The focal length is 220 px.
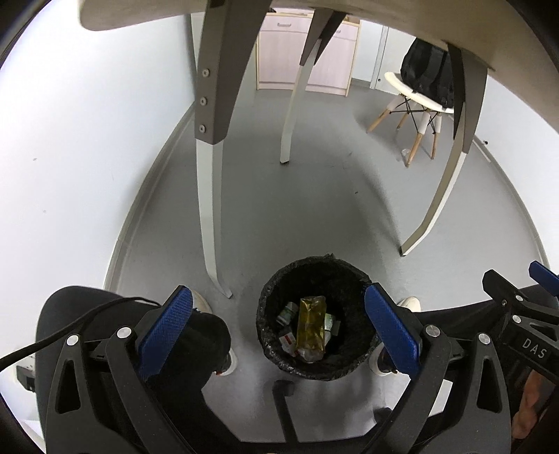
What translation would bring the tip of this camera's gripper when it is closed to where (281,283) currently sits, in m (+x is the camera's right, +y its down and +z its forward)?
(0.007, 0.079, 0.313)

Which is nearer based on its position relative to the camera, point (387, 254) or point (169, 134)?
point (387, 254)

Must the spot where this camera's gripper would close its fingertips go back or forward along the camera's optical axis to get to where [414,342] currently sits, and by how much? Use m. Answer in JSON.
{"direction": "back", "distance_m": 0.070}

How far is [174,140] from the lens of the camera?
1068mm

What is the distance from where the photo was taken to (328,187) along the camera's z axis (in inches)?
35.84

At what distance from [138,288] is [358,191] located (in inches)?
38.58

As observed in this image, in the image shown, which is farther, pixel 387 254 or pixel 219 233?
pixel 387 254

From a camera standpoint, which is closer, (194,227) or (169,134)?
(194,227)

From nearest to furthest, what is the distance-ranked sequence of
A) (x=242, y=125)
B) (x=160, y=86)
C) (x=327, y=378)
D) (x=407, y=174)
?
(x=327, y=378) → (x=160, y=86) → (x=407, y=174) → (x=242, y=125)

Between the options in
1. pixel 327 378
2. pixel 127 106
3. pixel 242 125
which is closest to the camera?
pixel 327 378

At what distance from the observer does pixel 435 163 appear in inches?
43.73

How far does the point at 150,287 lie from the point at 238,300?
32.4cm

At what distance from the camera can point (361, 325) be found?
0.435 metres

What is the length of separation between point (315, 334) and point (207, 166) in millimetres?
433

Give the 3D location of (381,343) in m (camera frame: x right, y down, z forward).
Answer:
(0.317, 0.353, 0.537)

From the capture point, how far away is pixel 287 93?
4.921ft

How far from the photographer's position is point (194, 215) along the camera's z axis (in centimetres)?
80.7

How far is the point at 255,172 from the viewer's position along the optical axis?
37.33 inches

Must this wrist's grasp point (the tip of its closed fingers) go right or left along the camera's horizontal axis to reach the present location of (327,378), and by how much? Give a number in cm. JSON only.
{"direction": "right", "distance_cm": 8.9}

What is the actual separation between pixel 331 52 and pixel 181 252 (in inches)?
68.99

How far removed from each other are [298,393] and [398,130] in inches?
66.03

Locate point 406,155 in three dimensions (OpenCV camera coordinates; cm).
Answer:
(74.3, -42.2, 102.9)

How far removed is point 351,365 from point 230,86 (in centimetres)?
49.0

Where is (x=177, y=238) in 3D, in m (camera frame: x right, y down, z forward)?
(-0.381, 0.035, 0.747)

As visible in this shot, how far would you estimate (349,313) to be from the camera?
49.9 centimetres

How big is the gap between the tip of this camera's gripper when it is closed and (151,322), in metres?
0.079

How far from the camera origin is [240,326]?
590 millimetres
